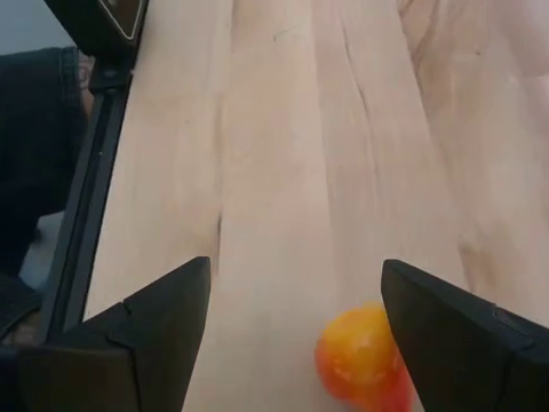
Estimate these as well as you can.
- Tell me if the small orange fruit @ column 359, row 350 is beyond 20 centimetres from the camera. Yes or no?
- no
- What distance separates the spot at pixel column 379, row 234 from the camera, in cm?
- approximately 14.6 centimetres
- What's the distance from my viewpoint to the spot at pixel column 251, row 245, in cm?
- approximately 15.3 centimetres
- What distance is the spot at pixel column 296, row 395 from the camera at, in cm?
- approximately 12.6 centimetres
